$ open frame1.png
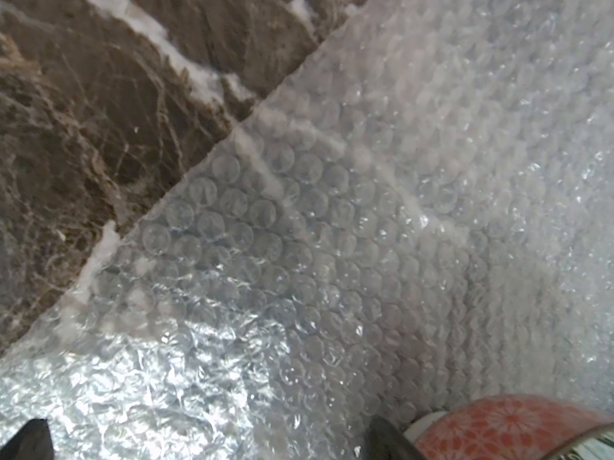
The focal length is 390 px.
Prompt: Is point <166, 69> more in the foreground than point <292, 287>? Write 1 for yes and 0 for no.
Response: 1

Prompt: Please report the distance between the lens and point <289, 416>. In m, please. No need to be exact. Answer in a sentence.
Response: Point <289, 416> lies at roughly 0.16 metres from the camera.

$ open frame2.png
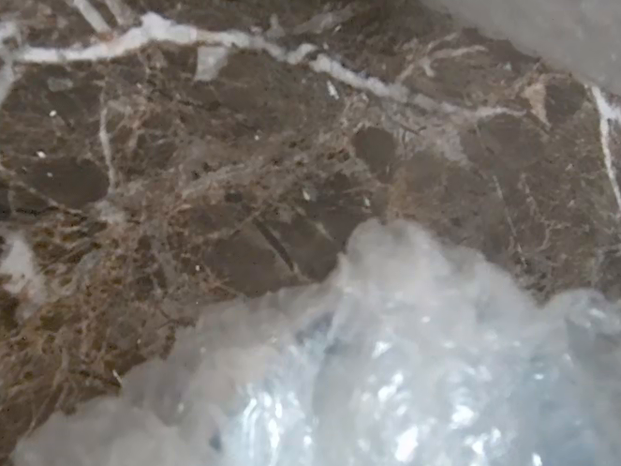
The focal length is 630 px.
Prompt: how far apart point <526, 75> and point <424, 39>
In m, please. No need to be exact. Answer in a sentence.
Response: Point <526, 75> and point <424, 39> sit about 0.05 metres from each other.

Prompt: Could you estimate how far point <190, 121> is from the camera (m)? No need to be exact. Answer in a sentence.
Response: From the viewpoint of this photo, point <190, 121> is 0.16 metres away.

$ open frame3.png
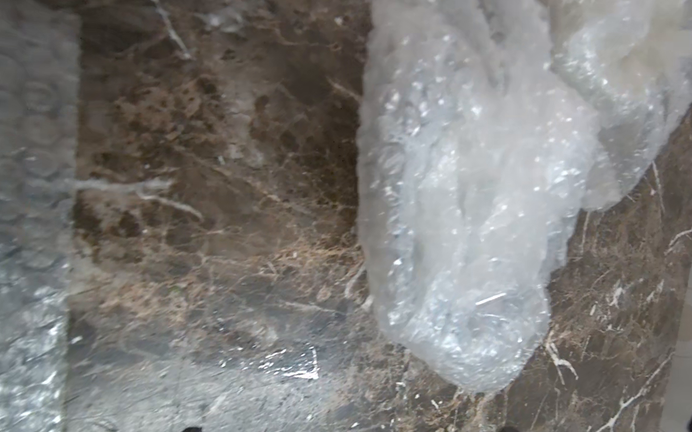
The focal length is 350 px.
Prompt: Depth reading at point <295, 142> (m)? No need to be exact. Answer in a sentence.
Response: From the viewpoint of this photo, point <295, 142> is 0.18 metres away.

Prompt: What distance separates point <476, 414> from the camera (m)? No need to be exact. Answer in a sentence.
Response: As far as I can tell, point <476, 414> is 0.27 metres from the camera.

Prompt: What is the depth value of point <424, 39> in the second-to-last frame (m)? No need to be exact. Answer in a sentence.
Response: The z-distance from the camera to point <424, 39> in the second-to-last frame is 0.23 metres.

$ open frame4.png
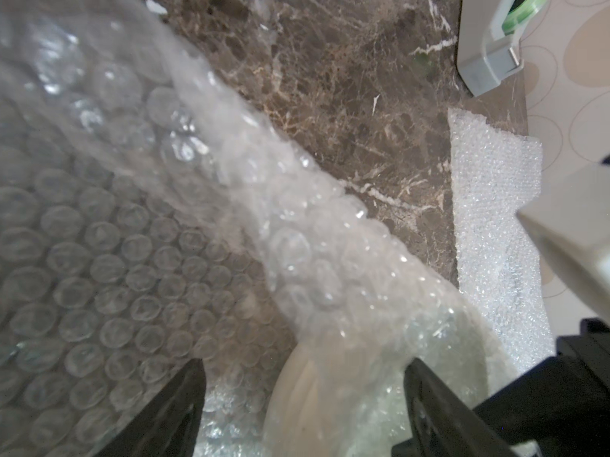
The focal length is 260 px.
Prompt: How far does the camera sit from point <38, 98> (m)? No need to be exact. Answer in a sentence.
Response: Measured from the camera, point <38, 98> is 0.08 metres away.

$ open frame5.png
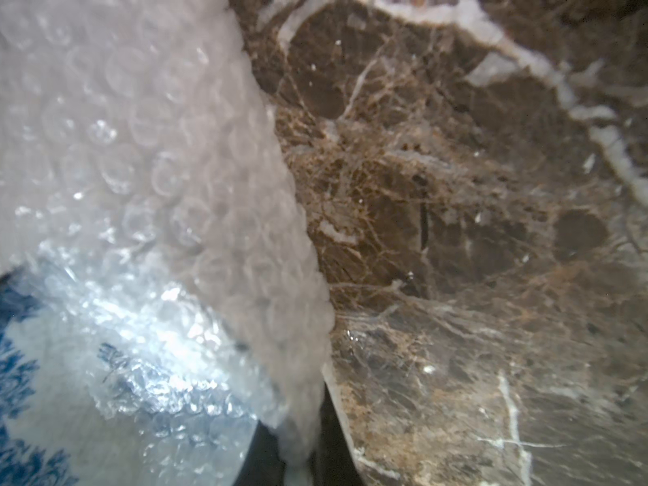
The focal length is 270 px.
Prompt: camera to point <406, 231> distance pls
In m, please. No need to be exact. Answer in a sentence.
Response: From the lens, point <406, 231> is about 0.11 metres away.

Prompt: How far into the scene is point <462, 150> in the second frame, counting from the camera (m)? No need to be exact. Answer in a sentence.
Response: From where the picture was taken, point <462, 150> in the second frame is about 0.23 metres away.

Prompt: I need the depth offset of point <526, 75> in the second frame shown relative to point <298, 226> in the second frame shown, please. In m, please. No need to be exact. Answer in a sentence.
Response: The depth of point <526, 75> in the second frame shown exceeds that of point <298, 226> in the second frame shown by 0.08 metres.

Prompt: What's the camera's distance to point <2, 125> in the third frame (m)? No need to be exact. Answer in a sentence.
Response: The distance from the camera to point <2, 125> in the third frame comes out to 0.12 metres.

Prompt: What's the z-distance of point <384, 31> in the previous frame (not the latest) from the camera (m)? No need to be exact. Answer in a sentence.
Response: As far as I can tell, point <384, 31> in the previous frame (not the latest) is 0.19 metres from the camera.

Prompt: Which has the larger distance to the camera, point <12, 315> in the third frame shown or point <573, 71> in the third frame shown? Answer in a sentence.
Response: From the camera's viewpoint, the farther of point <12, 315> in the third frame shown and point <573, 71> in the third frame shown is point <573, 71> in the third frame shown.

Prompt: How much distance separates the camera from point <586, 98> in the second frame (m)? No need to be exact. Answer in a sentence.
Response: Point <586, 98> in the second frame lies at roughly 0.28 metres from the camera.

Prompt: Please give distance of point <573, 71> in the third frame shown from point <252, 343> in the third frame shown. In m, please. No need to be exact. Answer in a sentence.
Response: Point <252, 343> in the third frame shown lies at a distance from point <573, 71> in the third frame shown of about 0.21 metres.

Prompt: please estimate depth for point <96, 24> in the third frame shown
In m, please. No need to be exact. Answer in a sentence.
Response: The z-distance from the camera to point <96, 24> in the third frame shown is 0.14 metres.

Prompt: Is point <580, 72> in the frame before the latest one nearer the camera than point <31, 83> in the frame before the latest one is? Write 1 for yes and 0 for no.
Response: 0

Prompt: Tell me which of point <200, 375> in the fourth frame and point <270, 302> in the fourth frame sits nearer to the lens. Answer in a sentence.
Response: Between point <200, 375> in the fourth frame and point <270, 302> in the fourth frame, the lens is nearest to point <200, 375> in the fourth frame.

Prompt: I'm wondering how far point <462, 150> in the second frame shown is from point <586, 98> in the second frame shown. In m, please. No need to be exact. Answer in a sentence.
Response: The segment joining point <586, 98> in the second frame shown and point <462, 150> in the second frame shown has a length of 0.08 metres.

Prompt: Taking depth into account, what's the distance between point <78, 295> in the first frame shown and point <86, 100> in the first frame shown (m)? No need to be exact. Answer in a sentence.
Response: The distance of point <78, 295> in the first frame shown from point <86, 100> in the first frame shown is about 0.06 metres.

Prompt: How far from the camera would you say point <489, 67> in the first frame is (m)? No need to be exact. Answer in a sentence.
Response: The distance from the camera to point <489, 67> in the first frame comes out to 0.18 metres.

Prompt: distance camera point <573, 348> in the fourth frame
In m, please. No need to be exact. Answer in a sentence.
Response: The distance from the camera to point <573, 348> in the fourth frame is 0.10 metres.

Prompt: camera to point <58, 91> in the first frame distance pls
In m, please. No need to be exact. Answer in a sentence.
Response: The z-distance from the camera to point <58, 91> in the first frame is 0.10 metres.

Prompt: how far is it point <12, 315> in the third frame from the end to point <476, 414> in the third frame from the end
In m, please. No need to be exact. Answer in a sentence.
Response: Point <12, 315> in the third frame from the end and point <476, 414> in the third frame from the end sit about 0.29 metres from each other.

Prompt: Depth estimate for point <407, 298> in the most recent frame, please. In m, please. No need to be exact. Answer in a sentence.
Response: Measured from the camera, point <407, 298> in the most recent frame is 0.11 metres away.

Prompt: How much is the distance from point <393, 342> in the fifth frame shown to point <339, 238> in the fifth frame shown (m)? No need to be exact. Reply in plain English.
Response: Straight-line distance, point <393, 342> in the fifth frame shown to point <339, 238> in the fifth frame shown: 0.05 metres.

